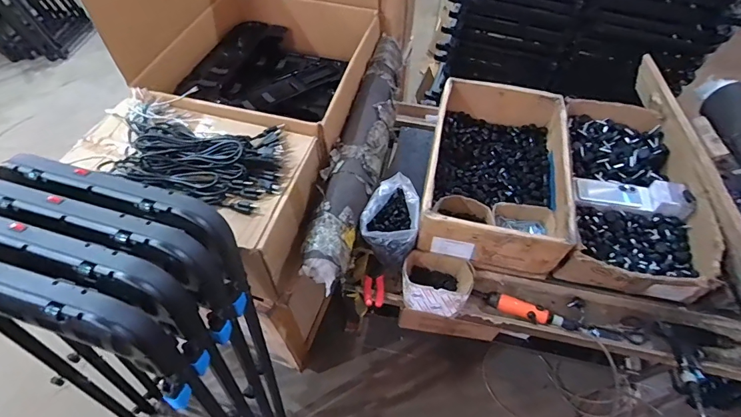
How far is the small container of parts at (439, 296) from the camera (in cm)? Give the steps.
Opposite edges: (402, 283), (473, 283)
True size ≈ 18.1 cm
Apparent size = 473 − 402 = 71 px
Focal length ≈ 400 px
Distance from the camera = focal length × true size ÷ apparent size = 400 × 18.1 ÷ 71 = 102.0 cm
